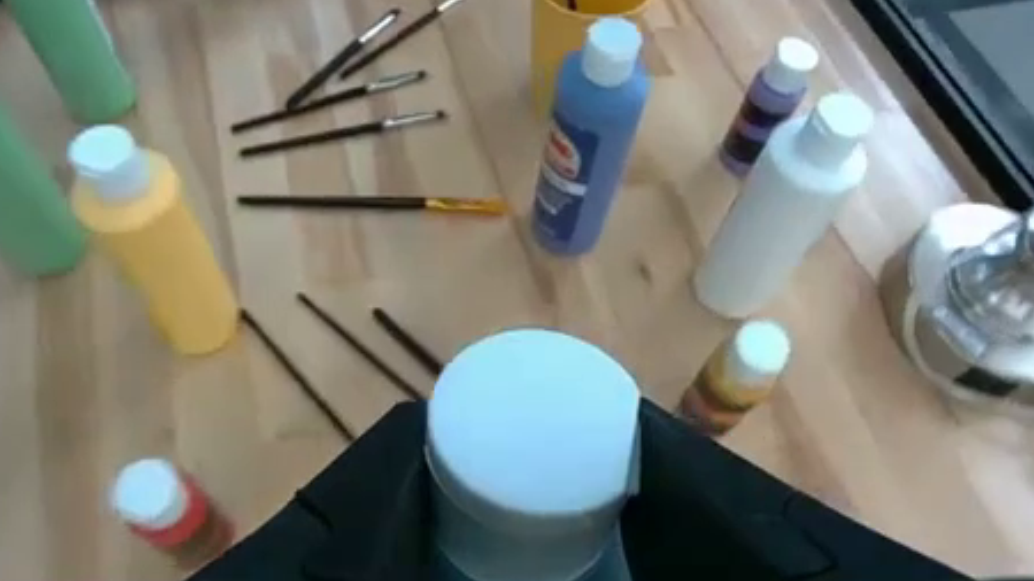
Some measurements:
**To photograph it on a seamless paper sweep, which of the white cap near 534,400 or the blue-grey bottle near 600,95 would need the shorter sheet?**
the white cap

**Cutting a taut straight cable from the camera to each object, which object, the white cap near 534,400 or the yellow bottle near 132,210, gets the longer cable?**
the yellow bottle

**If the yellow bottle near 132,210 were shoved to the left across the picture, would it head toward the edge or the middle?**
the edge

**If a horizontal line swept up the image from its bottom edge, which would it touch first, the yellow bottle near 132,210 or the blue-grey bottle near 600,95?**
the yellow bottle

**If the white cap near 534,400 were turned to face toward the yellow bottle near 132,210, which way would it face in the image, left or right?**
left

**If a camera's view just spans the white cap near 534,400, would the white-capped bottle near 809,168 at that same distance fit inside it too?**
no

